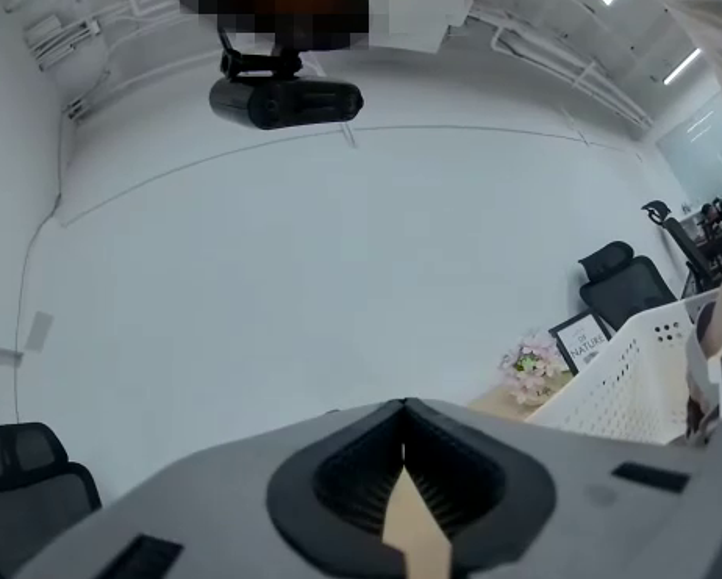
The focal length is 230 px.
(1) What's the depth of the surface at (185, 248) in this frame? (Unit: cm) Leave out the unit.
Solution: 81.1
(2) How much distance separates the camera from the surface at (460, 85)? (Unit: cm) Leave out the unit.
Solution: 141.1
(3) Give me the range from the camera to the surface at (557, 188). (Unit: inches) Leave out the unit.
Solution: 46.6
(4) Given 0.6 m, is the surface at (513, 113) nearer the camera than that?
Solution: No
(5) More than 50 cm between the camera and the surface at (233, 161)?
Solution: Yes
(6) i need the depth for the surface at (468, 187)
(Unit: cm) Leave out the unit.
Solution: 105.6
